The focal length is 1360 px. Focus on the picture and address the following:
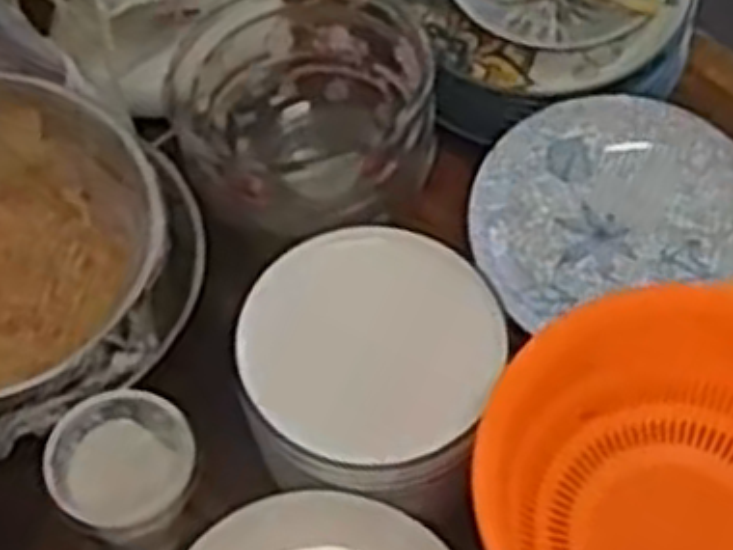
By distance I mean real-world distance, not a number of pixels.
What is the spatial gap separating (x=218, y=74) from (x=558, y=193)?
250mm

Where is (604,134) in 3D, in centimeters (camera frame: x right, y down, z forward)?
(16.5, -9.8, 95.6)

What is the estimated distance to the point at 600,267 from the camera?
3.052ft

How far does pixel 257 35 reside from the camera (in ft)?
3.168

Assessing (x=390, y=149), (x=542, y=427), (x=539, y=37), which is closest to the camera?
(x=542, y=427)

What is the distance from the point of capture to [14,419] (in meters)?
0.826

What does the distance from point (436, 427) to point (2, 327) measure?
293 millimetres

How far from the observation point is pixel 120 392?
2.761 ft

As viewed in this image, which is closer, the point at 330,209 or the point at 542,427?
the point at 542,427

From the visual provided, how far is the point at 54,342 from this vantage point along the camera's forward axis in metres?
0.834

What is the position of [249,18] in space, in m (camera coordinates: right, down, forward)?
(-0.083, -0.181, 0.960)

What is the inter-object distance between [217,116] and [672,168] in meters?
0.319

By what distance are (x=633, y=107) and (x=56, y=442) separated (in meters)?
0.457

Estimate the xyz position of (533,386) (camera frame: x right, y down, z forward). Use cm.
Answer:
(9.4, 6.3, 77.2)

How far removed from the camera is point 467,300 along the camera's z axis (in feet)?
2.765

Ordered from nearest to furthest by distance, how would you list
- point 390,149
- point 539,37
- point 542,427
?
point 542,427 < point 390,149 < point 539,37

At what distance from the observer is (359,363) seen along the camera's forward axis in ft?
2.778

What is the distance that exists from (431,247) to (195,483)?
0.212 m

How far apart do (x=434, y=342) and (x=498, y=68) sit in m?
0.267

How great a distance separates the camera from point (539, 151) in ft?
3.107

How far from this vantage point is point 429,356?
0.839 m

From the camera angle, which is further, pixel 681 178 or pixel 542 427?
pixel 681 178

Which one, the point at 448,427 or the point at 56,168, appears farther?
the point at 56,168
